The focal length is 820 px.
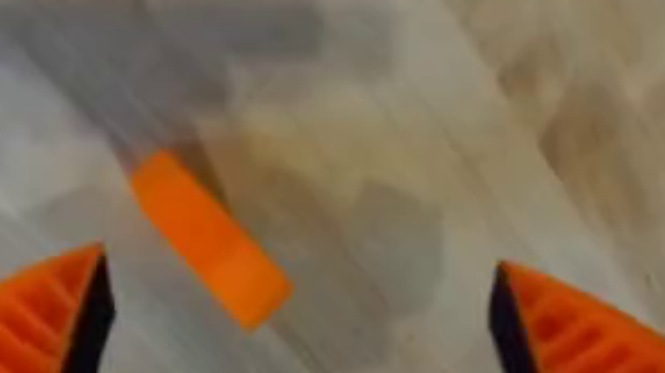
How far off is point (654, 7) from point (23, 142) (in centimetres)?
26.6

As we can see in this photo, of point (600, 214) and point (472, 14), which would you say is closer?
point (472, 14)

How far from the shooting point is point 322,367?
13.71 inches

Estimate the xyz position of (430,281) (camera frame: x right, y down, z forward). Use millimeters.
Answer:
(42, 42, 357)

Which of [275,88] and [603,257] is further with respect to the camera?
[603,257]

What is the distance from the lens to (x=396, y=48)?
1.085ft

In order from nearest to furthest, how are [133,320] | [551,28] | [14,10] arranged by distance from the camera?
[14,10]
[133,320]
[551,28]

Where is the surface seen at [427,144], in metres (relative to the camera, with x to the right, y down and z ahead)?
(0.039, -0.017, 0.343)

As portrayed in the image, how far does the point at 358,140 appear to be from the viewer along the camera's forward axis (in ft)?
1.090

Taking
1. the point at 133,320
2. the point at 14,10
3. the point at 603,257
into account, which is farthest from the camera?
the point at 603,257

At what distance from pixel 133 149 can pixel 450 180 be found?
0.132m

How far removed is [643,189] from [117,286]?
0.784ft

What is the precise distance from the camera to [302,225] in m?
0.332

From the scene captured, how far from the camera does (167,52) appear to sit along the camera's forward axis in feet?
0.986

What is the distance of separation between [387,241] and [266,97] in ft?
0.264

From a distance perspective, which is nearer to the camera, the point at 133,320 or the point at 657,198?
the point at 133,320

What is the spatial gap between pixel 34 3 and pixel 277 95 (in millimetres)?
93

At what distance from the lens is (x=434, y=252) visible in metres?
0.355

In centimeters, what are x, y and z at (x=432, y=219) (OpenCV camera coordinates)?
(4.2, 1.4, 35.1)

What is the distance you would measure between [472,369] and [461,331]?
0.021 m

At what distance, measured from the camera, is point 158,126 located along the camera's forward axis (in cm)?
30.5

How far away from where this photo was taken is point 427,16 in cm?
33.2

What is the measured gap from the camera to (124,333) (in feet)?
1.035
